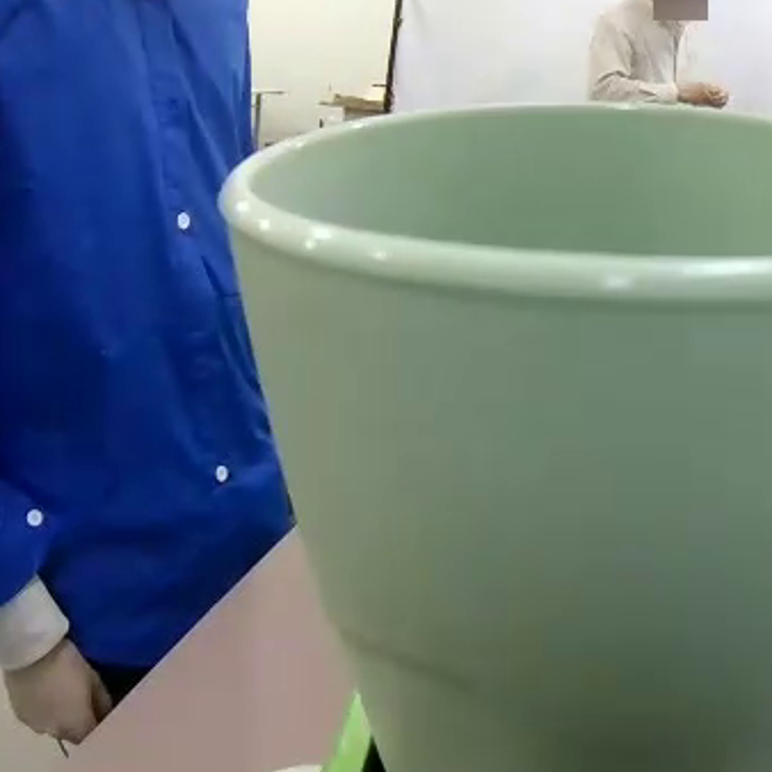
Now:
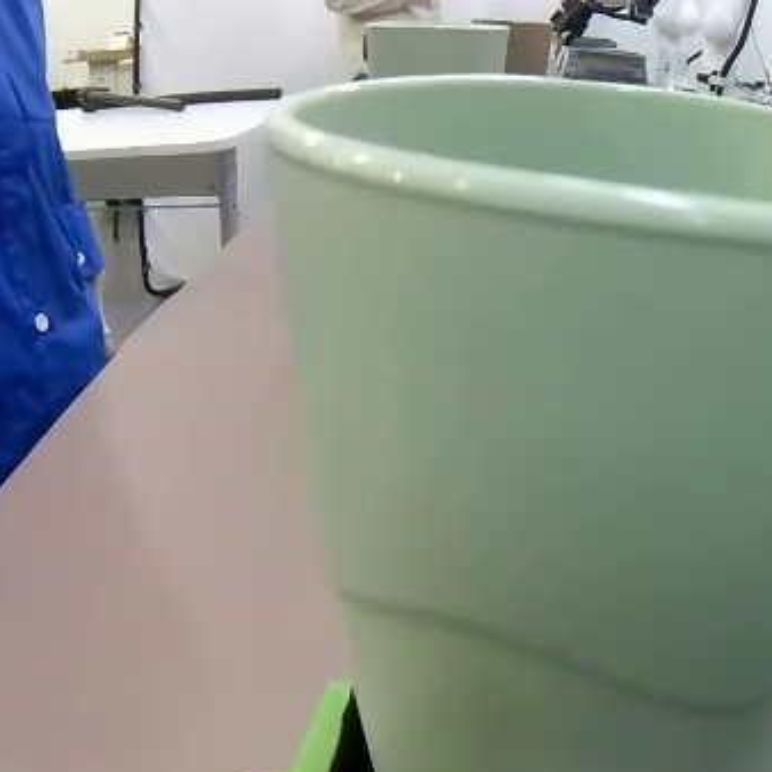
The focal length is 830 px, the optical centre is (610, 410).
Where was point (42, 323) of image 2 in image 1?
[222, 474]
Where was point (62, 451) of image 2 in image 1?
[207, 644]
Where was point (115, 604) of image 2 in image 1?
out of view
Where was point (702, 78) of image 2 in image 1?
out of view
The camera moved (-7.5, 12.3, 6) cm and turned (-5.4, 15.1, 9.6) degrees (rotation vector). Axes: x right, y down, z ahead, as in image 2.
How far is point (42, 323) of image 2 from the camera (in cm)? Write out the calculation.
In image 1: (222, 474)
Lens distortion: too large to triangulate
Depth ~ 47.4 cm
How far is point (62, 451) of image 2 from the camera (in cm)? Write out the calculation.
In image 1: (207, 644)
Lens distortion: too large to triangulate
Depth ~ 29.8 cm
